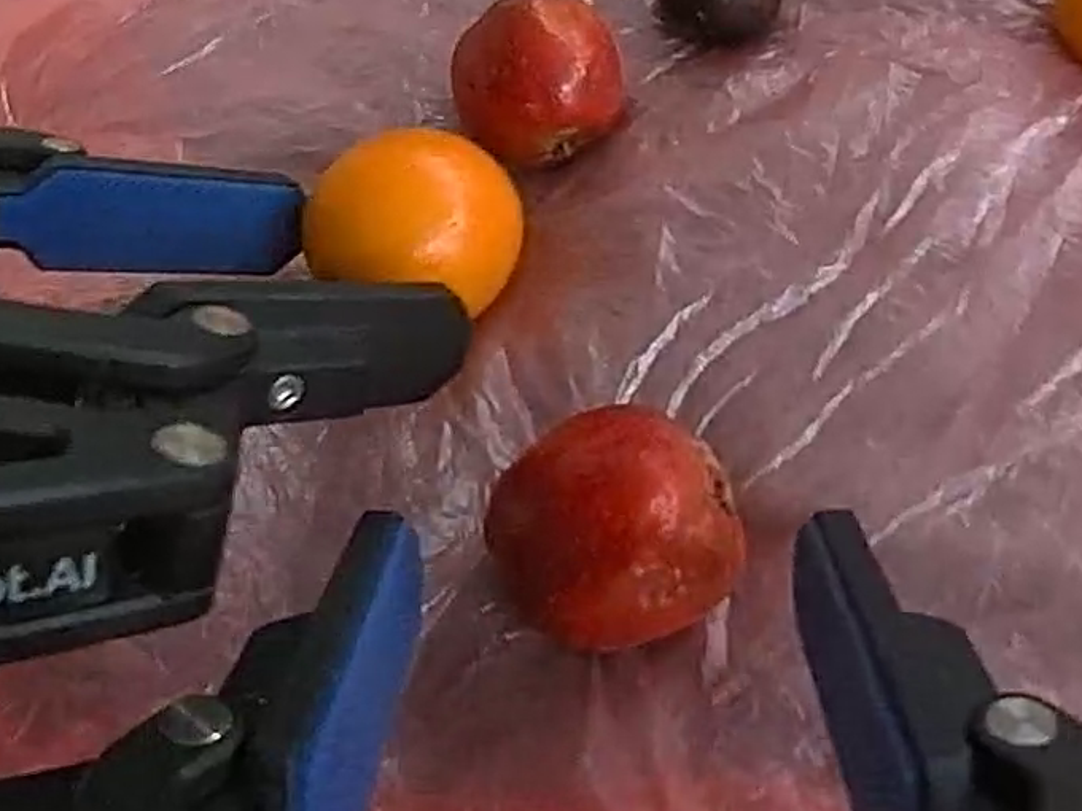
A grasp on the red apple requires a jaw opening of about 0.03 meters.
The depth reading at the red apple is 0.12 meters.
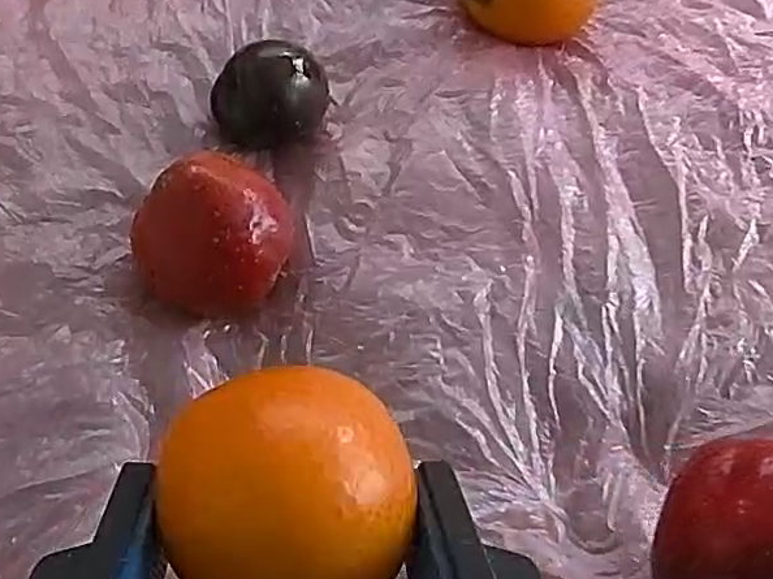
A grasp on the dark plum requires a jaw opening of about 0.03 meters.
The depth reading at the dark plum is 0.18 meters.
